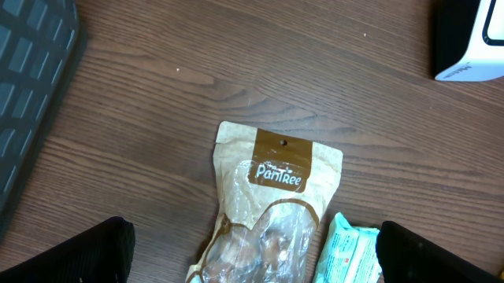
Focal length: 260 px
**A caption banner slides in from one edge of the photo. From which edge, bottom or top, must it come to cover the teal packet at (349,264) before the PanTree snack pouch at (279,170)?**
bottom

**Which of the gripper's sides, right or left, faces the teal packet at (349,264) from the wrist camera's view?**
right

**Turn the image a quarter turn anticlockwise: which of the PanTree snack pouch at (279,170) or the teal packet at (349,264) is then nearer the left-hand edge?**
the PanTree snack pouch

